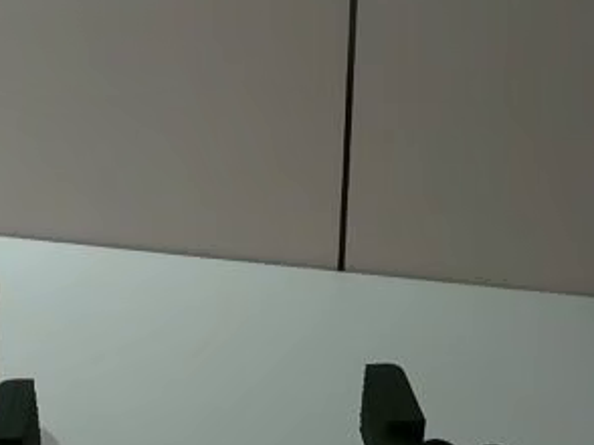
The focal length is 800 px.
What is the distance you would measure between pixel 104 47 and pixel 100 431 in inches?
10.69

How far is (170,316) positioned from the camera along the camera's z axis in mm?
549

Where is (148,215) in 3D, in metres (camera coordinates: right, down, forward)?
(-0.119, -0.006, 0.626)

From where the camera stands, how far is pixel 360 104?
0.566 meters

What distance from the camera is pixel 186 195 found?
0.614 m

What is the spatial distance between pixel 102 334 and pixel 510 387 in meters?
0.262

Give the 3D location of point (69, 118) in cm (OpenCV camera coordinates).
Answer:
(-17.4, -8.0, 59.1)

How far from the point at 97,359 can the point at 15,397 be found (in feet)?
1.180

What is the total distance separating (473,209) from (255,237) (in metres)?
0.164

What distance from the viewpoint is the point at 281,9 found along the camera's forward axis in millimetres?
540

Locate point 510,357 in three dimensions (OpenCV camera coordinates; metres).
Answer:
(0.136, 0.086, 0.546)

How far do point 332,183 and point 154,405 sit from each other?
216 mm

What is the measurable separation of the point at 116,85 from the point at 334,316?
230mm

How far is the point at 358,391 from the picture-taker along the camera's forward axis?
50.6cm

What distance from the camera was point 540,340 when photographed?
563mm

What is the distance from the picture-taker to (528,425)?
19.48 inches

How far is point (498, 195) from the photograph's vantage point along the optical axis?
587 millimetres

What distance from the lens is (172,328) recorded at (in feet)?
1.759
